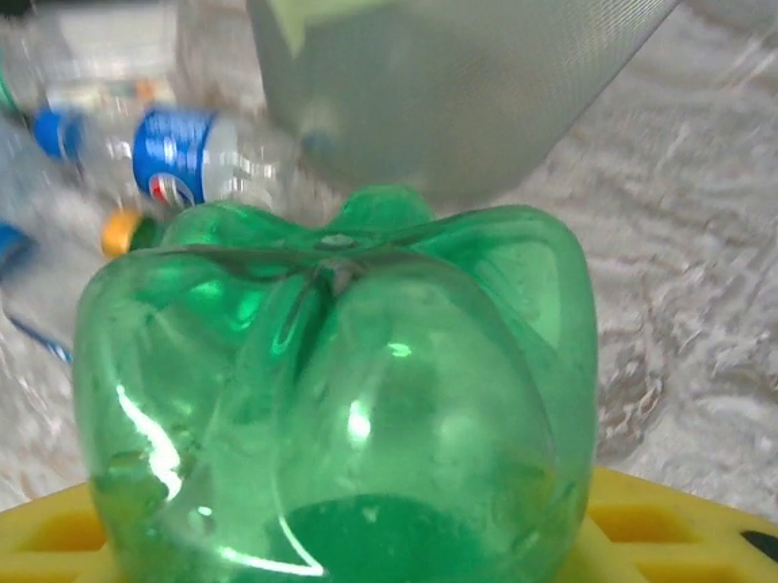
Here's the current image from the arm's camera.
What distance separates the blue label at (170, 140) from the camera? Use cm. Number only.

29.0

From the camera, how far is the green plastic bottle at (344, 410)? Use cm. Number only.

5.7

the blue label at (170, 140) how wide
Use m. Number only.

0.042

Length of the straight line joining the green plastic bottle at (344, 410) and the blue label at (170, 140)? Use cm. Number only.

26.8

